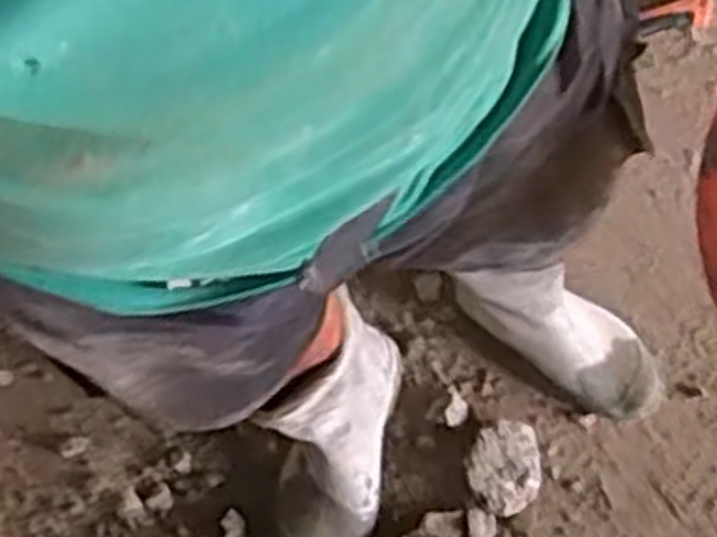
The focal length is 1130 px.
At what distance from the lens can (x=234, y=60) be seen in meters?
0.28

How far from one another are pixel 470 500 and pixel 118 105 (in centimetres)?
97.7

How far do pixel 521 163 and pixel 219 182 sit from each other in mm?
385

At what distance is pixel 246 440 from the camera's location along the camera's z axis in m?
1.28

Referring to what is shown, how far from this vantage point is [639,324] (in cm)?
124.9

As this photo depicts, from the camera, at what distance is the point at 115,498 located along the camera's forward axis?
130.1 cm

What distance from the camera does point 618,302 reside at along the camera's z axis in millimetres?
1264

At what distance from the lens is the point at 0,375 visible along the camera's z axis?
1.35m

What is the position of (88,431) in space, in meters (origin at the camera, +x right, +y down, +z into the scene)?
(-0.296, 0.187, 1.335)

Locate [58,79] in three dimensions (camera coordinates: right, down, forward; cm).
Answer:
(-6.6, -4.2, 27.8)

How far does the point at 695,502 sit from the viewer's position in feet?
3.88

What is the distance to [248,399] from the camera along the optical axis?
2.816 ft

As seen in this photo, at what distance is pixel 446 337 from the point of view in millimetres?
1285

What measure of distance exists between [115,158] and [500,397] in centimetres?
98.6

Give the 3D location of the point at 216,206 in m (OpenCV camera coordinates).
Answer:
(-0.040, -0.017, 0.346)

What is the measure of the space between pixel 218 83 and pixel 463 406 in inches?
38.89

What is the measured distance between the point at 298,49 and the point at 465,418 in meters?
0.98
